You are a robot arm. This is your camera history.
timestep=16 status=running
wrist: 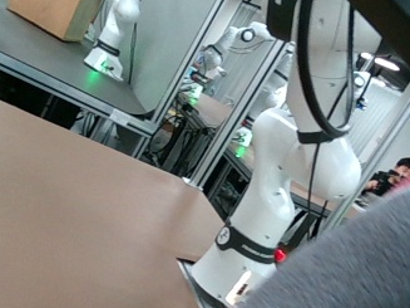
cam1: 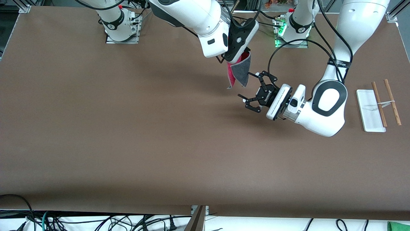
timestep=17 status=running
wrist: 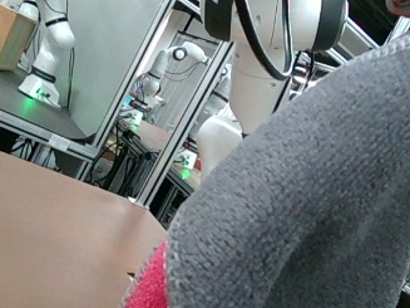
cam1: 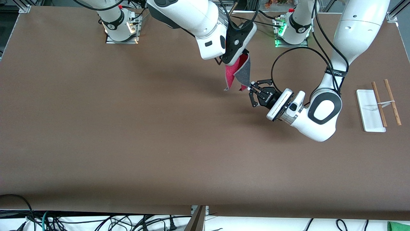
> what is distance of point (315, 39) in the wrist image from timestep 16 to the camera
Around 647 millimeters.
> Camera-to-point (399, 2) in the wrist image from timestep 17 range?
It's roughly 290 millimeters from the lens.
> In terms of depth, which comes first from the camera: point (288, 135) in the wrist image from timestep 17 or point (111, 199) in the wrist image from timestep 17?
point (288, 135) in the wrist image from timestep 17
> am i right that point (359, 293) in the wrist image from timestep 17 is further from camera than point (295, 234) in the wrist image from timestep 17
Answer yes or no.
Yes.
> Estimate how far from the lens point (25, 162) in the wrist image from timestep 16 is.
Depth: 1128 millimeters.
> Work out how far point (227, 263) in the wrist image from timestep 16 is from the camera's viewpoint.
The camera is 979 millimeters from point (227, 263) in the wrist image from timestep 16.
